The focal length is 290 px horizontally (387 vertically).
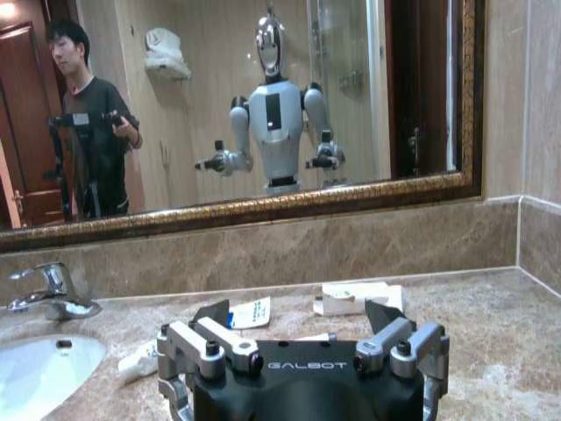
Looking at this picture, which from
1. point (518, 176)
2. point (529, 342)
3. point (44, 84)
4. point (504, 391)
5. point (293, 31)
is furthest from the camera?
point (293, 31)

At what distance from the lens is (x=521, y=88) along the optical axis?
0.603 metres

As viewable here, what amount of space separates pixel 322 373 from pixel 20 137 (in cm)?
290.0

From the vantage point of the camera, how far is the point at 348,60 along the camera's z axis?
2643mm

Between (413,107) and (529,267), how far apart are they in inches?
44.85

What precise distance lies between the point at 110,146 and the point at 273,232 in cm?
141.4

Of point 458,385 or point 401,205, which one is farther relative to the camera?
point 401,205

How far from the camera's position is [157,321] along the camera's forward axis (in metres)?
0.676

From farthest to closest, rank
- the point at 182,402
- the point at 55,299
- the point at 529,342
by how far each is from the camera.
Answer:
the point at 55,299 → the point at 529,342 → the point at 182,402

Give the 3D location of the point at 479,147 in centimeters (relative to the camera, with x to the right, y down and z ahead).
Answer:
(43.2, -11.3, 61.5)

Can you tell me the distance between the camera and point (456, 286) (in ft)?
2.009

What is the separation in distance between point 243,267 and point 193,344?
2.024 ft

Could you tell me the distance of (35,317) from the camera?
0.775 m

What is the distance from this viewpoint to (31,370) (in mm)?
692

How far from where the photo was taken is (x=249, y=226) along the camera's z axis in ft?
2.383

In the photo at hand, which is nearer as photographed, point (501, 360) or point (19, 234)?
point (501, 360)

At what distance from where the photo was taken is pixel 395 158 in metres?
1.657

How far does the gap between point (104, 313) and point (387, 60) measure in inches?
63.16

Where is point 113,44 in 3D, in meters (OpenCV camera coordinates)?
(-1.264, -0.968, 2.108)

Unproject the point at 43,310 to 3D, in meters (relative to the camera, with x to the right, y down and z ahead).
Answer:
(-0.674, 0.197, 0.795)

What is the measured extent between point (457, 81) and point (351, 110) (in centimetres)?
218.7

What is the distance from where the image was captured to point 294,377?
0.395 feet

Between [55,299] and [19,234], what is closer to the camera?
[55,299]
